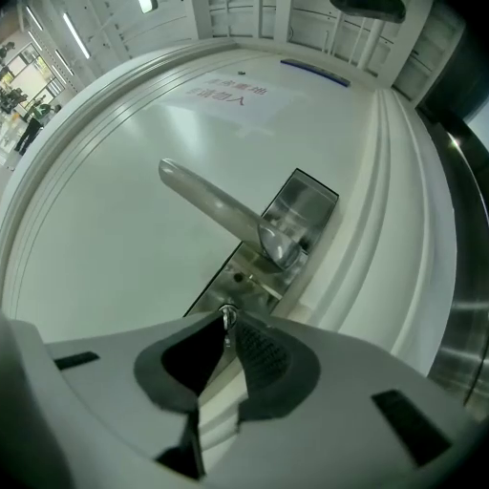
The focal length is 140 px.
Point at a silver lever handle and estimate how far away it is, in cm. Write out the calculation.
Position in the image: (263, 237)
Opposite edges: (219, 223), (236, 199)
Size in pixels = √((236 - 219)² + (223 - 199)²) = 29 px
Physical size ≈ 2.3 cm
Depth = focal length × physical size / size in pixels = 140 × 2.3 / 29 = 11.1 cm
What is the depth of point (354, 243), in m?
0.12
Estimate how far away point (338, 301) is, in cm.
10.3
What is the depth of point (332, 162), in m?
0.17
